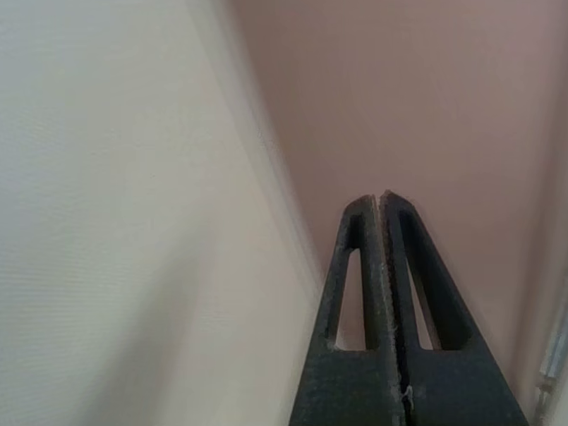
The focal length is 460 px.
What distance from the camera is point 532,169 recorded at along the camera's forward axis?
40.1cm

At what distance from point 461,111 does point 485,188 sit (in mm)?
88

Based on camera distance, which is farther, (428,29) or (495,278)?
(495,278)

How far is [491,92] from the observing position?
0.367 meters

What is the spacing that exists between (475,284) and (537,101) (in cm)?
23.7

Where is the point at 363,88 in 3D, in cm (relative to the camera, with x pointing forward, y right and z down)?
(39.5, 6.9, -10.7)

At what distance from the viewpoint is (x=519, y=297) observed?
509 millimetres

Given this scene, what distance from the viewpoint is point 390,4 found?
345 mm

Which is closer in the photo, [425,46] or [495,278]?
[425,46]

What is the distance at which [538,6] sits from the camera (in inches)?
12.46

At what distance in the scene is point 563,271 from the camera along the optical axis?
46.0 cm

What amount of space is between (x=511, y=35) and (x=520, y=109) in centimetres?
6.4

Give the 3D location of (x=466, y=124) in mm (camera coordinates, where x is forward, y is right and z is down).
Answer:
(392, 160, -78)

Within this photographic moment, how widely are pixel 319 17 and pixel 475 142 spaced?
0.569 ft

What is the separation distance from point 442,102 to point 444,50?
0.150ft

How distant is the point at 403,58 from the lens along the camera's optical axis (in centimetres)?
36.9

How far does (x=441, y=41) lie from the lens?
353 millimetres

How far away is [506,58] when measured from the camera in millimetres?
346

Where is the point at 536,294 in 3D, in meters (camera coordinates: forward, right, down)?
(0.498, 0.293, 0.094)

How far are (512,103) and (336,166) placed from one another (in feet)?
0.561

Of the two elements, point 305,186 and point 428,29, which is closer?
point 428,29
